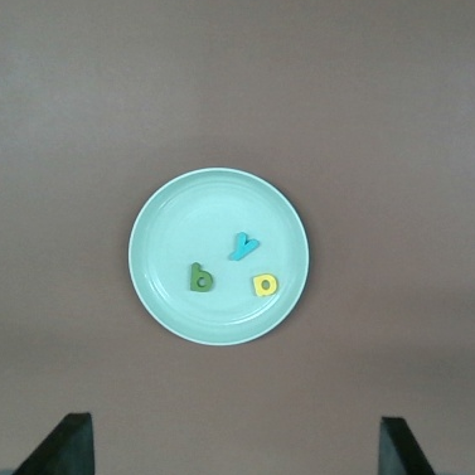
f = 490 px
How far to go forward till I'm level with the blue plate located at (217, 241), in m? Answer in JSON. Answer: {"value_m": 0.397}
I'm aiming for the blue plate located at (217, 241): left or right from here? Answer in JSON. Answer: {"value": "left"}
